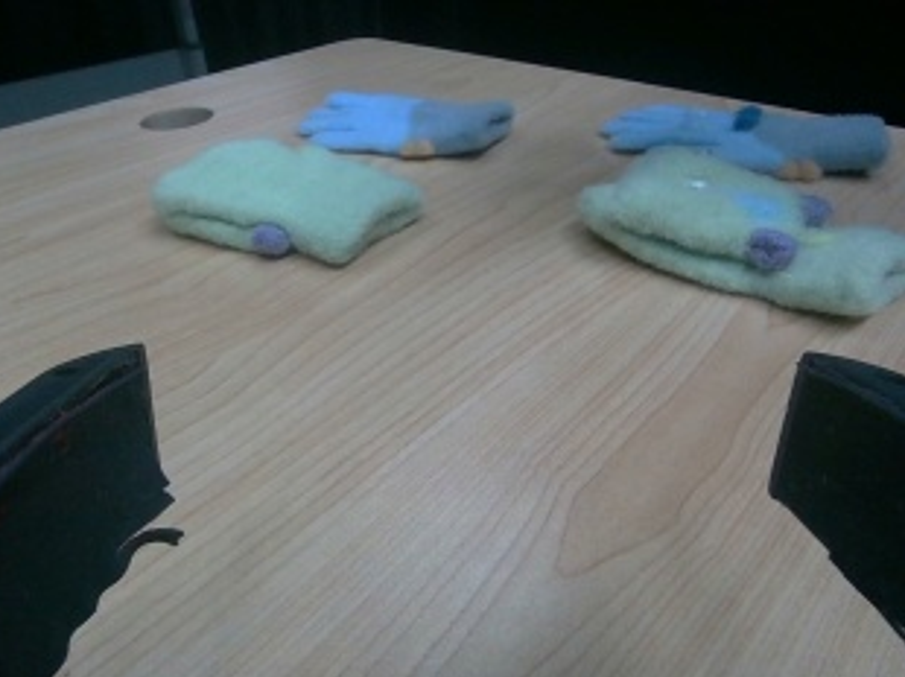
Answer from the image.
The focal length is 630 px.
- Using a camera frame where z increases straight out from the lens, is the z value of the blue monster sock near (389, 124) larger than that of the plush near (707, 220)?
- yes
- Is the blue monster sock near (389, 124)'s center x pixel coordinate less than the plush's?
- yes
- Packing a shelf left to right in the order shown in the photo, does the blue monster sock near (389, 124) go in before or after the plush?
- before
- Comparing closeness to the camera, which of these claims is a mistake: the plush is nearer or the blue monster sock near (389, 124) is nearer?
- the blue monster sock is nearer
